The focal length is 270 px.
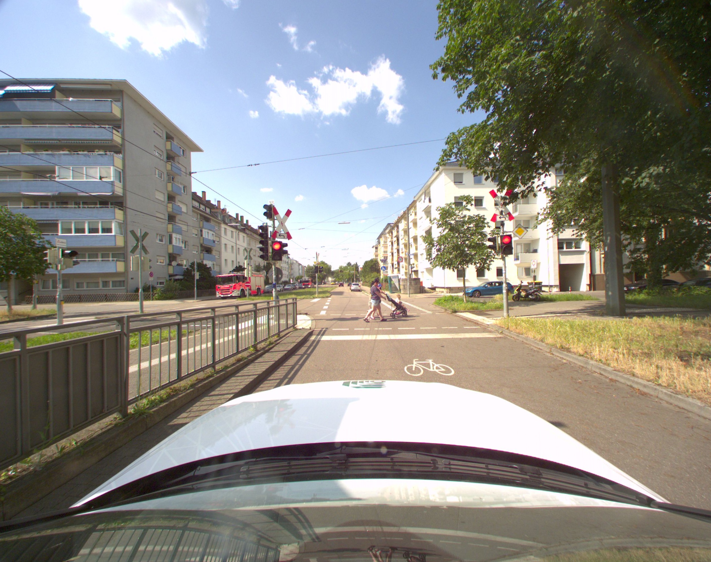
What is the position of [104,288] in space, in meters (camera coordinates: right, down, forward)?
(-27.62, 0.93, 28.70)

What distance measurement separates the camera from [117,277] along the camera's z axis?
2860 centimetres

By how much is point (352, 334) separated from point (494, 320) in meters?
4.45

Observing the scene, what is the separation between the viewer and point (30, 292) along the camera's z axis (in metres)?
29.2

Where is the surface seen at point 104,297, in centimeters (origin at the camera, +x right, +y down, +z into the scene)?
(-2718, 188, 2821)

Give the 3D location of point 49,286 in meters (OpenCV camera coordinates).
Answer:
(-32.92, 0.74, 28.20)

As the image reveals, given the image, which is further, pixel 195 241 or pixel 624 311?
pixel 195 241

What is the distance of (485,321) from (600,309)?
5109mm

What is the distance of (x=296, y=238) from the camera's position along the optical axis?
10545 millimetres

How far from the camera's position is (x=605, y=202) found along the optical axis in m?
8.93

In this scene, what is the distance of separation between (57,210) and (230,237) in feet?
99.2

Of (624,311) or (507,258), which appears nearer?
(624,311)

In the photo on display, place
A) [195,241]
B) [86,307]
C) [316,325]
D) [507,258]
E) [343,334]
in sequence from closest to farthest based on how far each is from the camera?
[343,334] < [316,325] < [86,307] < [507,258] < [195,241]

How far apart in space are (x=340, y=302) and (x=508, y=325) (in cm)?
1422

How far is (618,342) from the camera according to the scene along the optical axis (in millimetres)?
5199

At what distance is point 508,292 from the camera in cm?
2319

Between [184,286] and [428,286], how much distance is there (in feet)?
103

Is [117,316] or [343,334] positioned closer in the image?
[117,316]

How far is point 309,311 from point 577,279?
31.4m

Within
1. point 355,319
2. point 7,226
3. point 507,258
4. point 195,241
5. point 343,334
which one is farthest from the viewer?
point 195,241

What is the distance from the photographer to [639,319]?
23.0 feet

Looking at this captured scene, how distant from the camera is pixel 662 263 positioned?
11869mm

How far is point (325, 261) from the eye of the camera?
27.3 metres
